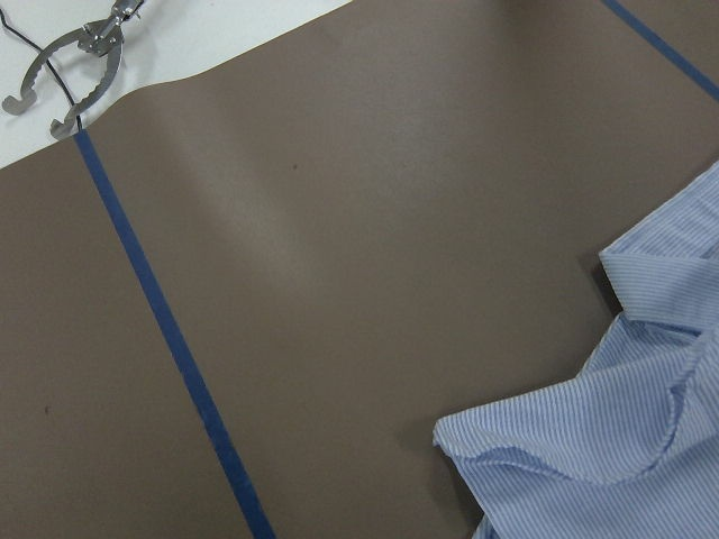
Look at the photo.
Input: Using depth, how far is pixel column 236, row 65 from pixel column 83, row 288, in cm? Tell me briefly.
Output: Around 19.3 centimetres.
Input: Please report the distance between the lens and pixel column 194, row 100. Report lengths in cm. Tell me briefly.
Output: Around 36.8 centimetres.
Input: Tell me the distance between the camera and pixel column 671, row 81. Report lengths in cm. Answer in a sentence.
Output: It's about 38.6 centimetres away.
